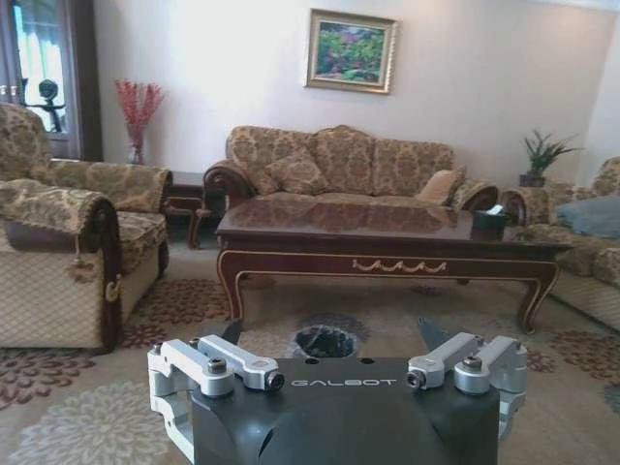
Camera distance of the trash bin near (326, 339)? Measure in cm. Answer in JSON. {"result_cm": 136.7}
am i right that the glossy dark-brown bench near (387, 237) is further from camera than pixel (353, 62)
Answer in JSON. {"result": false}
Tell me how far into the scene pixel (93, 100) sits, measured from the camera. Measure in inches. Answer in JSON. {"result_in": 125.5}
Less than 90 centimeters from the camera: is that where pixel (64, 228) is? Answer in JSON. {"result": false}
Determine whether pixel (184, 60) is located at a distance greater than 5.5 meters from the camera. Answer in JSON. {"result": false}
